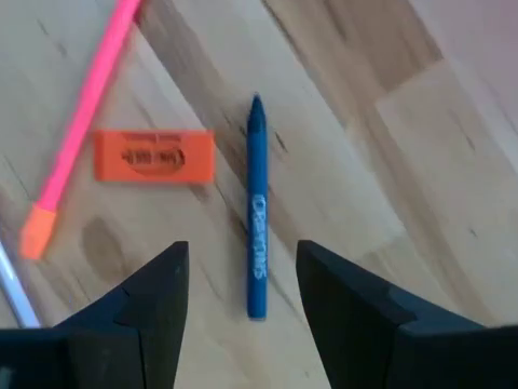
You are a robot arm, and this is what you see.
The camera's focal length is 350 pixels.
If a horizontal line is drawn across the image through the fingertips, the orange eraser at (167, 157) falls above it.
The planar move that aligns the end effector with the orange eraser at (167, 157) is 29 mm to the left and 21 mm up.
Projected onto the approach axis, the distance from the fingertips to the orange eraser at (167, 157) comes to 41 mm.
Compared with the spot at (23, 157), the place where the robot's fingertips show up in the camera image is lower.
